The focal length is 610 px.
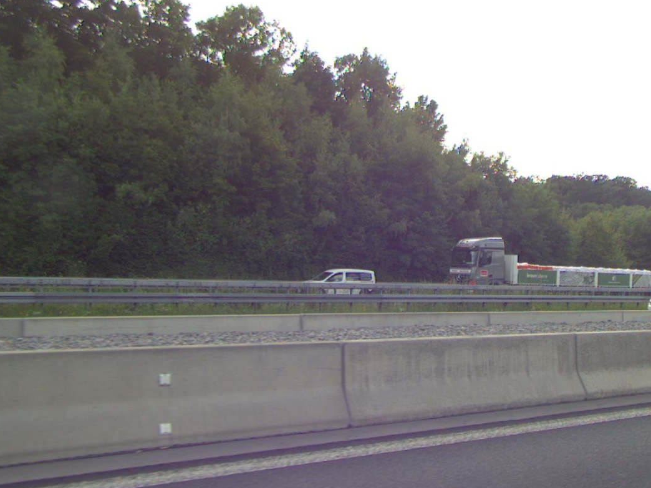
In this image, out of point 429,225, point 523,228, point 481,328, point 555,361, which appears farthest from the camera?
point 523,228

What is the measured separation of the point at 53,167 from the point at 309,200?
16.2 m

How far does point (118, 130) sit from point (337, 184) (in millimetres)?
14482

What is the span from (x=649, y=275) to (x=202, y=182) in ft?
97.8

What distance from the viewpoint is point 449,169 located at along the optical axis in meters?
52.5

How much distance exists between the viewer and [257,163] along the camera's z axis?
1632 inches

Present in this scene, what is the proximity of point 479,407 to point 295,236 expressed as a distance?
3468 cm

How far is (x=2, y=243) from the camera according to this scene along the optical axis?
3502cm

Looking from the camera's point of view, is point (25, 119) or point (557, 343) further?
point (25, 119)

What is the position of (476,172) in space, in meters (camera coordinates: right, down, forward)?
(12.03, -5.45, 48.24)

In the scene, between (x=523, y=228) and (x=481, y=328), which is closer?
(x=481, y=328)

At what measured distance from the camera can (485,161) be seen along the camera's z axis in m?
53.9

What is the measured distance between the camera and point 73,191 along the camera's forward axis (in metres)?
36.2

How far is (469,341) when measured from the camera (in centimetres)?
722

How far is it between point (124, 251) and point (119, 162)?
17.0ft

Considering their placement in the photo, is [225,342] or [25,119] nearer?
[225,342]

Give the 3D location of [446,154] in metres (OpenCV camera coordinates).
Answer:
(10.54, -7.42, 53.07)

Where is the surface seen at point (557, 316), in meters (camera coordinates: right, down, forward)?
(4.40, 1.32, 11.18)

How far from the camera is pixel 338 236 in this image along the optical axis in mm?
43932

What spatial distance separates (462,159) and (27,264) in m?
36.1

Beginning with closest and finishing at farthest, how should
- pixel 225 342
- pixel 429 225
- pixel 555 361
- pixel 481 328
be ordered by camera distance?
pixel 225 342 < pixel 555 361 < pixel 481 328 < pixel 429 225

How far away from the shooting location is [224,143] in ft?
133

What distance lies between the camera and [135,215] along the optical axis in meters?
38.0
